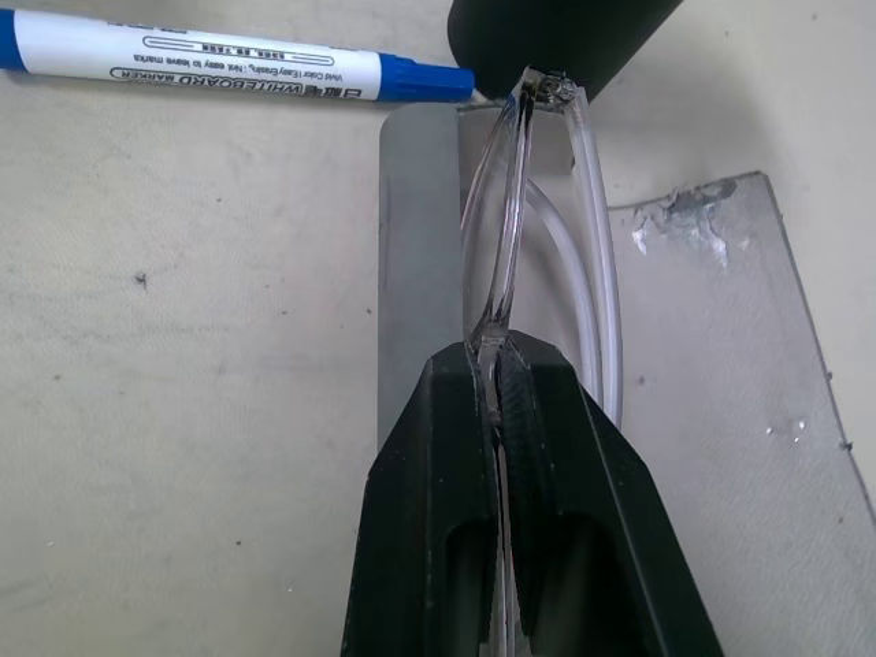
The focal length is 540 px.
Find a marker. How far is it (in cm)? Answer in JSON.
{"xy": [47, 44], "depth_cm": 13.0}
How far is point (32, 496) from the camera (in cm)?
10.3
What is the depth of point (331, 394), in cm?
12.7
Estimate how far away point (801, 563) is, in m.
0.141
